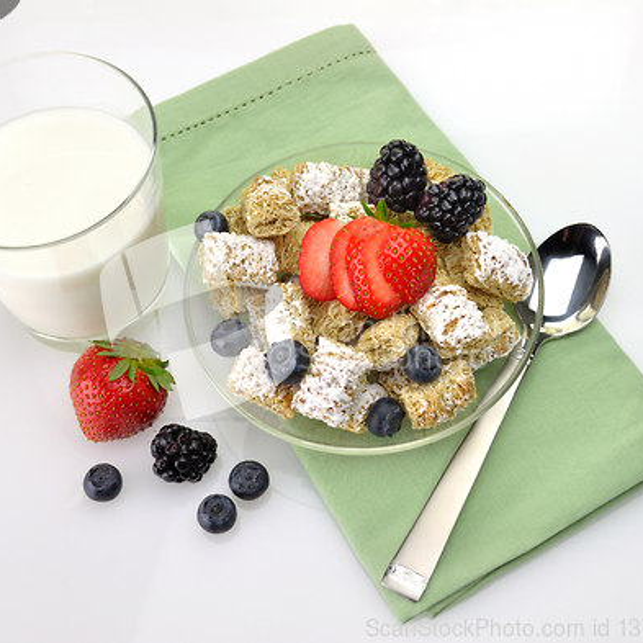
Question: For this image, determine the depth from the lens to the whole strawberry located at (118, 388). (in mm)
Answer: The camera is separated from the whole strawberry located at (118, 388) by 442 mm.

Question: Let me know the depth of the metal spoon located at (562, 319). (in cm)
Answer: Relative to the camera, the metal spoon located at (562, 319) sits at a depth of 46.8 cm.

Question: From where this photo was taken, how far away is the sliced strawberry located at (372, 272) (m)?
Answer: From the lens, the sliced strawberry located at (372, 272) is about 0.426 m away.

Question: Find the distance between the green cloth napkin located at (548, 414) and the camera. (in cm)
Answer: The green cloth napkin located at (548, 414) lies at roughly 45.2 cm from the camera.

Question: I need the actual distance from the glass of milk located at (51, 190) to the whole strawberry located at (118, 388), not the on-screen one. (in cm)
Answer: The distance of the glass of milk located at (51, 190) from the whole strawberry located at (118, 388) is about 7.8 cm.

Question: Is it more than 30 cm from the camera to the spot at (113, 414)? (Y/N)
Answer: Y

